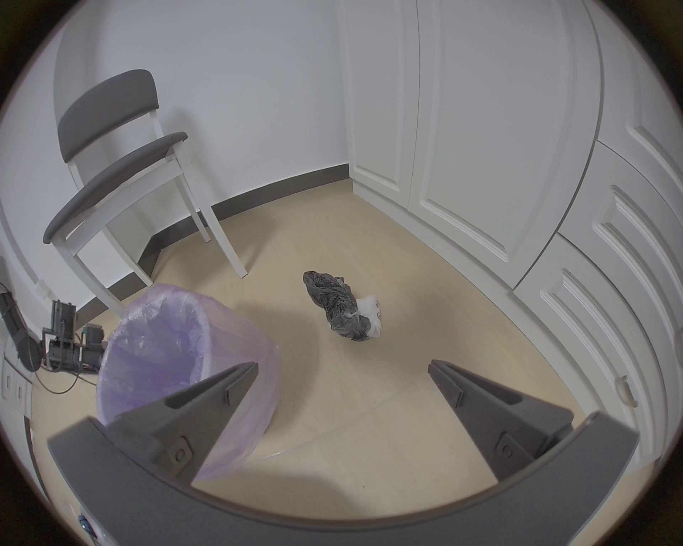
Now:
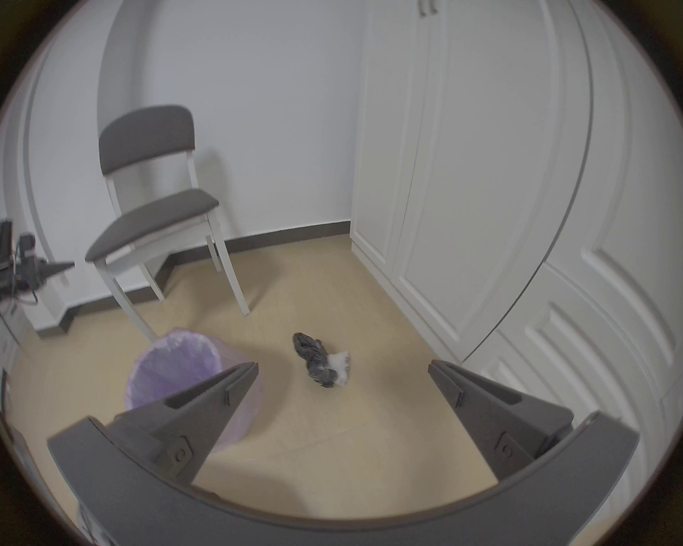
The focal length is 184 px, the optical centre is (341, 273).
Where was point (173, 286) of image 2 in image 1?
[160, 268]
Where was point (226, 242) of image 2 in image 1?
[212, 207]
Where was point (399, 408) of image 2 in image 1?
[451, 354]
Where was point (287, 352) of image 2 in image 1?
[299, 308]
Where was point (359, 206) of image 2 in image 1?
[357, 140]
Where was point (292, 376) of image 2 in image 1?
[310, 337]
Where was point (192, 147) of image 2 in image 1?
[155, 106]
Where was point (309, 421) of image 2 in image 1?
[342, 391]
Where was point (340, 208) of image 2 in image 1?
[336, 150]
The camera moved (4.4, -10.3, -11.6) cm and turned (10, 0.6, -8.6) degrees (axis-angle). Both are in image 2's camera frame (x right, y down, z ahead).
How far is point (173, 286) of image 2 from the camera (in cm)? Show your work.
Match in image 1: (160, 268)
Lens distortion: too large to triangulate
Depth by eye ≈ 74.7 cm
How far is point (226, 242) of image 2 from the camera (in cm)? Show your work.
Match in image 1: (212, 207)
Lens distortion: too large to triangulate
Depth by eye ≈ 94.5 cm
